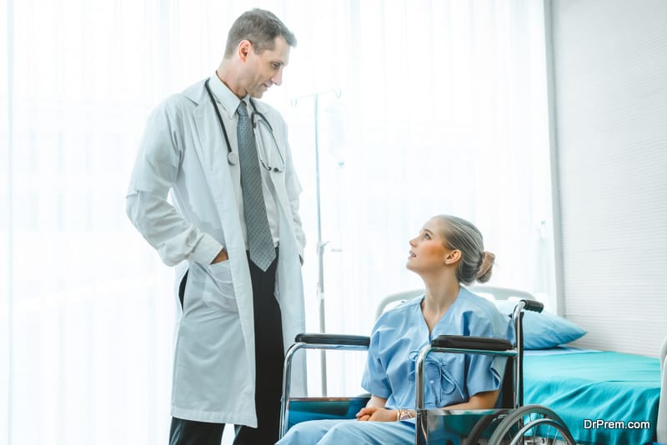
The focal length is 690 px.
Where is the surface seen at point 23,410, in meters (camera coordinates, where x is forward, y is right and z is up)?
(2.54, -1.14, -0.69)

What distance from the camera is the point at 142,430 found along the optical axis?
278 cm

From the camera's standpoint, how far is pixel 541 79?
3.94 m

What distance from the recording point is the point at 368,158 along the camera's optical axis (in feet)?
11.4

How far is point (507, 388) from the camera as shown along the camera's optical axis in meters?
1.76

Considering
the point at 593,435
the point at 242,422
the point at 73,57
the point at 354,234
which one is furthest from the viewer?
the point at 354,234

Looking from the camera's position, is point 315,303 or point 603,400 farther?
point 315,303

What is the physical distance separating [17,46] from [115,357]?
1.25 metres

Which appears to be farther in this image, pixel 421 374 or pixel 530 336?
pixel 530 336

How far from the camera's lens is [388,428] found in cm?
163

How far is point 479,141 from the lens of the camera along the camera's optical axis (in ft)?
12.5

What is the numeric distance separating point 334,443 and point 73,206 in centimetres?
164

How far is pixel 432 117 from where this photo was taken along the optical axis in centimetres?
367

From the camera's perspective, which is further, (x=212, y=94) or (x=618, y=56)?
(x=618, y=56)

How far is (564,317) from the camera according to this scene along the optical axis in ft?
12.7

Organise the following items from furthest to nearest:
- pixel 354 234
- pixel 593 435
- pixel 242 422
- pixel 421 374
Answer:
1. pixel 354 234
2. pixel 593 435
3. pixel 242 422
4. pixel 421 374

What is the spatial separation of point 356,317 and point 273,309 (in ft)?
4.67

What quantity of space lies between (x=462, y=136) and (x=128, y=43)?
1.82 meters

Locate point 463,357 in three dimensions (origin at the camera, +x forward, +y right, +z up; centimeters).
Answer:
(177, 33, -35)

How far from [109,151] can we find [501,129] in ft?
7.03

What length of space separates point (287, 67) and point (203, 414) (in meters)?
1.91

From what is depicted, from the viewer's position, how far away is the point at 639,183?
3.32m

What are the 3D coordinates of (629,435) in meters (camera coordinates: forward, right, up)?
(2.08, 0.89, -0.64)
